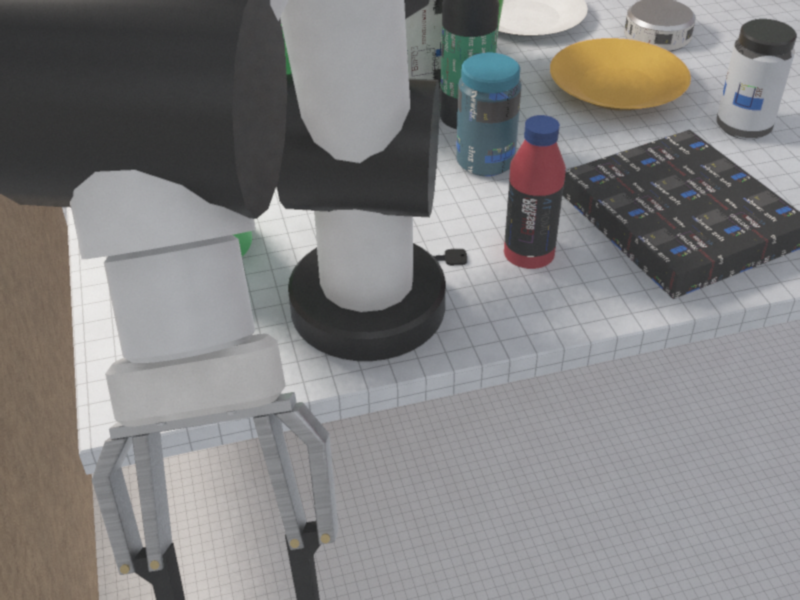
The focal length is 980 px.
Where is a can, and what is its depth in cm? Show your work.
Pixel: (660, 23)
Edges: (627, 15), (692, 31)
Apparent size = sqrt((692 - 627)^2 + (31 - 15)^2) = 67 px
Actual size ≈ 8.2 cm
Distance from the camera = focal length * actual size / apparent size = 980 * 8.2 / 67 = 119.9 cm
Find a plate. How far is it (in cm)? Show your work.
Pixel: (620, 73)
Edges: (551, 74), (689, 74)
Apparent size = 689 - 551 = 138 px
Actual size ≈ 16.1 cm
Distance from the camera = focal length * actual size / apparent size = 980 * 16.1 / 138 = 114.3 cm
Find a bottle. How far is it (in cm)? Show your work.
Pixel: (535, 195)
Edges: (508, 189), (562, 194)
Apparent size = sqrt((562 - 508)^2 + (194 - 189)^2) = 54 px
Actual size ≈ 4.8 cm
Distance from the camera = focal length * actual size / apparent size = 980 * 4.8 / 54 = 87.1 cm
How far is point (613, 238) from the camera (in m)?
0.955
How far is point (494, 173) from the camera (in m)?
1.034
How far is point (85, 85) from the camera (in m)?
0.410
